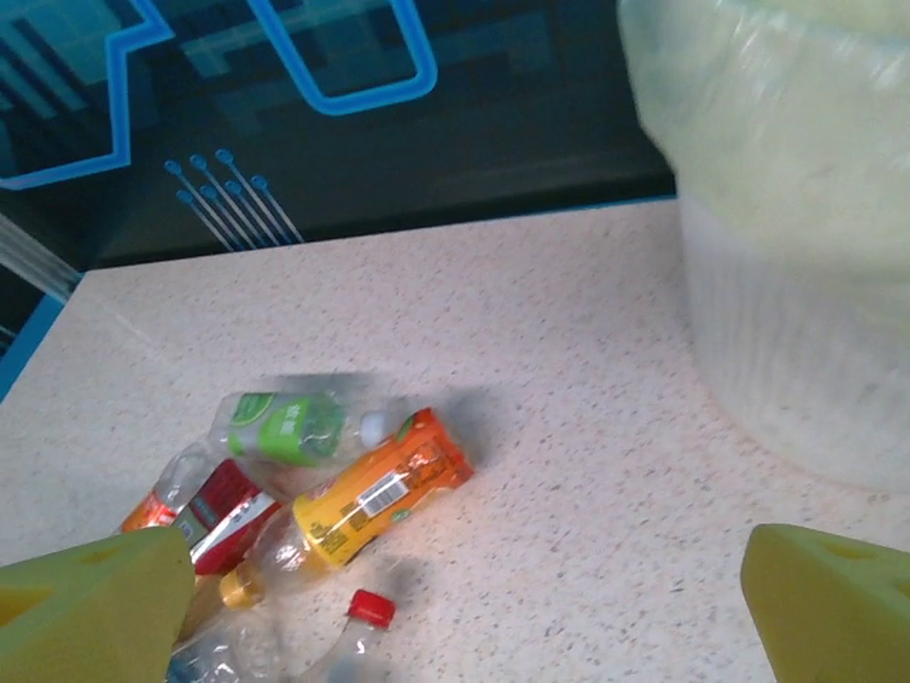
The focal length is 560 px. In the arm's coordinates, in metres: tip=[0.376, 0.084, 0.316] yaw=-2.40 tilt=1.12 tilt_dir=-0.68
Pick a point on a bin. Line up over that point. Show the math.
Bin: pixel (796, 271)
Where the gripper would land: below the picture
Offset right in the picture ~ 0.105 m
Offset up in the picture ~ 0.122 m
Picture right, in the arm's axes = (cos(yaw), sin(yaw)) = (cos(-2.40), sin(-2.40)) = (-0.737, -0.675)
Picture up, in the arm's axes = (-sin(yaw), cos(yaw)) = (0.675, -0.737)
Move = offset right * picture right + offset up * picture up = 0.105 * (-0.737, -0.675) + 0.122 * (0.675, -0.737) = (0.005, -0.161) m
New position = tip + move = (0.376, 0.084) + (0.005, -0.161) = (0.381, -0.077) m
Length of the move = sqrt(0.005**2 + (-0.161)**2) = 0.161 m
Lined up to begin with (within 0.02 m)? 0.161 >= 0.02, so no
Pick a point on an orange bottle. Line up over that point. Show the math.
Orange bottle: pixel (377, 491)
Where the gripper would land: below the picture
Offset right in the picture ~ -0.141 m
Offset up in the picture ~ 0.124 m
Picture right, in the arm's axes = (cos(yaw), sin(yaw)) = (cos(-2.40), sin(-2.40)) = (-0.737, -0.675)
Picture up, in the arm's axes = (-sin(yaw), cos(yaw)) = (0.675, -0.737)
Move = offset right * picture right + offset up * picture up = -0.141 * (-0.737, -0.675) + 0.124 * (0.675, -0.737) = (0.188, 0.004) m
New position = tip + move = (0.376, 0.084) + (0.188, 0.004) = (0.564, 0.088) m
Length of the move = sqrt(0.188**2 + 0.004**2) = 0.188 m
Lined up to begin with (within 0.02 m)? 0.188 >= 0.02, so no
